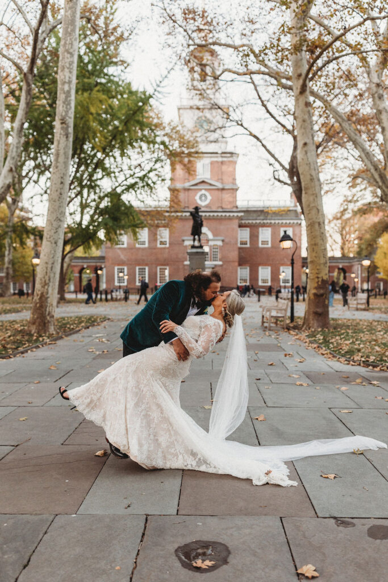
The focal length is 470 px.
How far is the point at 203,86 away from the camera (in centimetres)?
2019

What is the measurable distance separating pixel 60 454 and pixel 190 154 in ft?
85.1

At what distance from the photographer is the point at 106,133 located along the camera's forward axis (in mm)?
22219

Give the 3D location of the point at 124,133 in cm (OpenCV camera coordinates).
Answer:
(-339, -765, 2259)

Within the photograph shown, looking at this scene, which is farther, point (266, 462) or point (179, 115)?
point (179, 115)

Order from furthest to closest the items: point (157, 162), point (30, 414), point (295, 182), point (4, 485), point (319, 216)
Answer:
1. point (157, 162)
2. point (295, 182)
3. point (319, 216)
4. point (30, 414)
5. point (4, 485)

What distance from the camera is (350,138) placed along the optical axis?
1464cm

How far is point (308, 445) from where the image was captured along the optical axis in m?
4.21

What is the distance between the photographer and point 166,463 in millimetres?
3725

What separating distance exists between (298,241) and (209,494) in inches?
2146

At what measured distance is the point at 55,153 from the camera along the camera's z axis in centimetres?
1207

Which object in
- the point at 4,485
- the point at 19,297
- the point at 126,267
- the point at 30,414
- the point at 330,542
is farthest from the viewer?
the point at 126,267

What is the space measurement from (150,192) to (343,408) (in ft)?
73.0

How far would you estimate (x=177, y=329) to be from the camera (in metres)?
3.61

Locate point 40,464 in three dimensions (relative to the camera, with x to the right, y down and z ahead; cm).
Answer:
(-126, 143, 384)

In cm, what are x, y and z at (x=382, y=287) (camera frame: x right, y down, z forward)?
(2677, -44, 6625)

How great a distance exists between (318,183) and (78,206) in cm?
1687

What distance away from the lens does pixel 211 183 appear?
168ft

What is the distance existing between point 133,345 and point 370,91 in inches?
604

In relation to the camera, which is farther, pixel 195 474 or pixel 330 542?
pixel 195 474

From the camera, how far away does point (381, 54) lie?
12.8 meters

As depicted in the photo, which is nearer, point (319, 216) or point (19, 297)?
point (319, 216)

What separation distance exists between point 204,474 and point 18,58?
2206 centimetres
